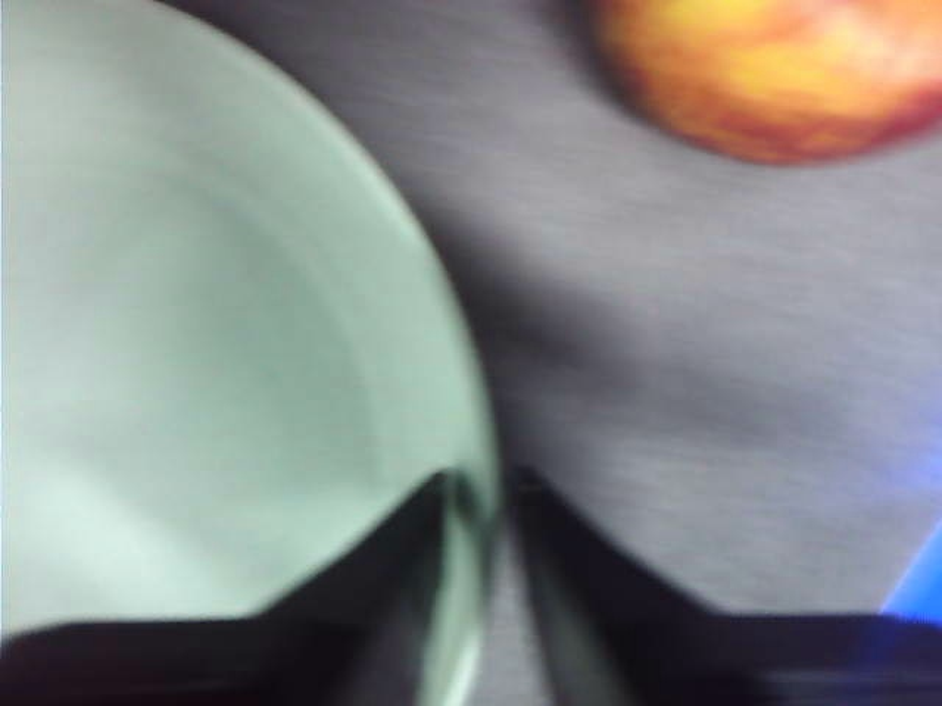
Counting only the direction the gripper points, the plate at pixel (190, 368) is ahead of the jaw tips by 0.025 meters.
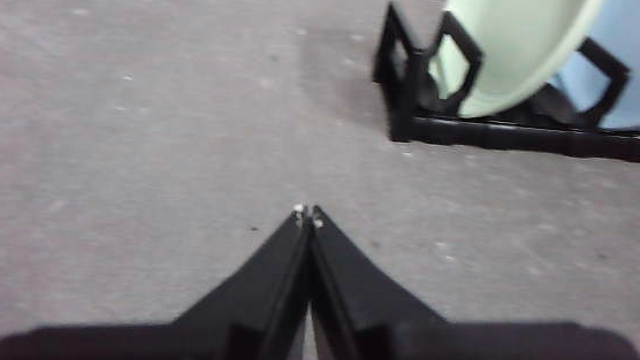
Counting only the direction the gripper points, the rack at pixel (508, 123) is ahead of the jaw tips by 0.283 meters.
